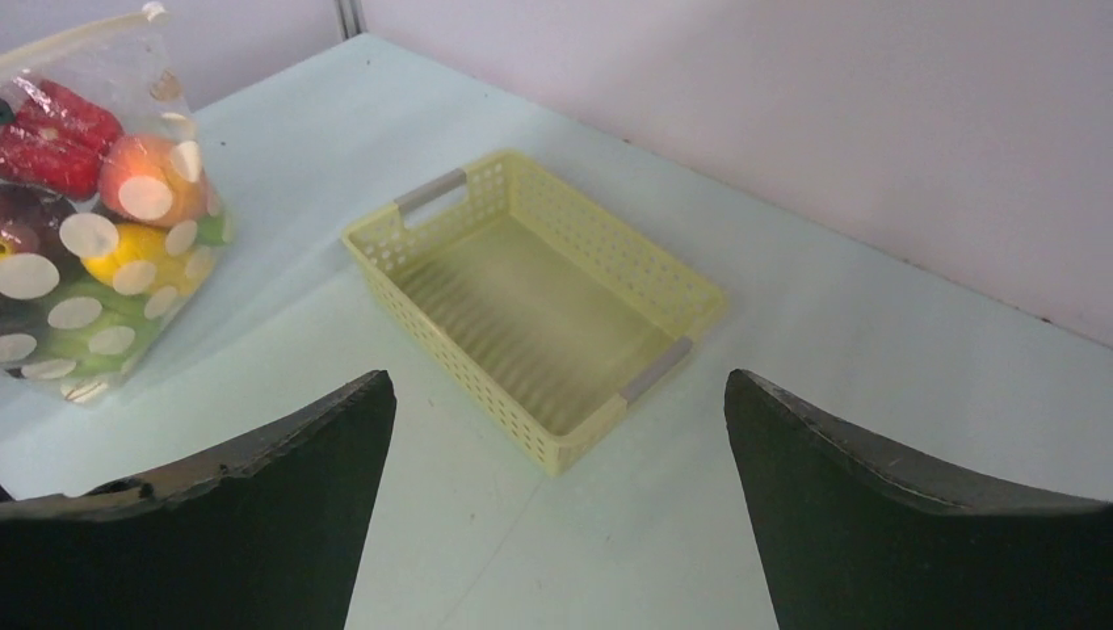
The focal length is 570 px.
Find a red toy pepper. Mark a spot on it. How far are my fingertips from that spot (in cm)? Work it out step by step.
Where the fingertips would meet: pixel (558, 382), depth ≈ 14.9 cm
Red toy pepper: pixel (59, 137), depth ≈ 35.1 cm
Forward = object depth - fingertip depth = 35.1 - 14.9 = 20.2 cm
Right of the fingertips ≈ -31.4 cm
Down from the fingertips ≈ -13.0 cm
Straight-line distance = sqrt(forward^2 + right^2 + down^2) = sqrt(20.2^2 + (-31.4)^2 + (-13.0)^2) = 39.5 cm
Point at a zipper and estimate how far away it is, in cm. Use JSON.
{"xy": [59, 45], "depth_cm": 34.4}
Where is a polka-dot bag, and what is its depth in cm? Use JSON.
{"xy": [113, 219], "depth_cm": 38.2}
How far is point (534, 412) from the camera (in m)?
0.489
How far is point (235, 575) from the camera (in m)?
0.077
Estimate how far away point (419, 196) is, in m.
0.542
